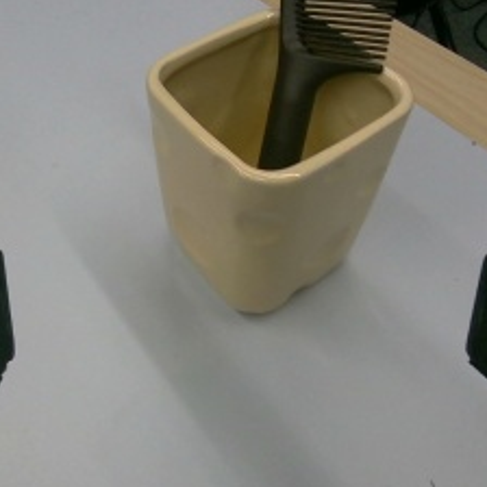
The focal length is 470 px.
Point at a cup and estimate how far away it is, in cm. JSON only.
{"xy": [261, 222], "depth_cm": 16.8}
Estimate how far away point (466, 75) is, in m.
0.37
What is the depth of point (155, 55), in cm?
36.8
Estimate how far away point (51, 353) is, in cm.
23.6
